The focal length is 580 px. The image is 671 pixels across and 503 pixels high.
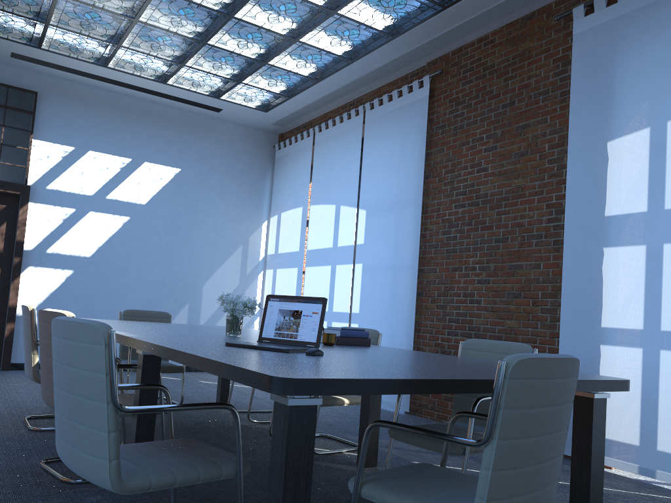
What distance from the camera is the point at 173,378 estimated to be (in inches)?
314

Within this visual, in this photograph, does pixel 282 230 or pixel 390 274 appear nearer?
pixel 390 274

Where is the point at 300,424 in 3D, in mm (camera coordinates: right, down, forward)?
(-106, 454, 1762)

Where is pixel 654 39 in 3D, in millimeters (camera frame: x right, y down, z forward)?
(2403, -1769, 4367)

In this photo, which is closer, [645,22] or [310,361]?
[310,361]

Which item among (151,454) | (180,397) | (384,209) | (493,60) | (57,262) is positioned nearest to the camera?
(151,454)

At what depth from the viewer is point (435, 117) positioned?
649 cm

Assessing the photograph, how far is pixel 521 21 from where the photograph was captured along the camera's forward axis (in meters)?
5.58

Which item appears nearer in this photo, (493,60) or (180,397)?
(493,60)

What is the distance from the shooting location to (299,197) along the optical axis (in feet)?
28.9

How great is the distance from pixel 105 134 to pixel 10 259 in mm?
2147

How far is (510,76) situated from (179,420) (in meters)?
4.45

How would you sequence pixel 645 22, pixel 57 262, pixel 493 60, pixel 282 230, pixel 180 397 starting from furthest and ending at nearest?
pixel 282 230 > pixel 57 262 > pixel 180 397 > pixel 493 60 > pixel 645 22

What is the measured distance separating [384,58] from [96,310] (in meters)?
5.16

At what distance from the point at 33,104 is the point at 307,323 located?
6630 mm

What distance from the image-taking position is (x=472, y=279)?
578cm

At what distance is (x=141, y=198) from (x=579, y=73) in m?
6.15

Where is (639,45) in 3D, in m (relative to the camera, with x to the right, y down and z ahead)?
(2.34, -1.76, 4.46)

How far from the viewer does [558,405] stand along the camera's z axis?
1980mm

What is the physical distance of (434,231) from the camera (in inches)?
248

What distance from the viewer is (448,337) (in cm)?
597

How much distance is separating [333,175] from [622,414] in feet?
16.3

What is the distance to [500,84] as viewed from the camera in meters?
5.73
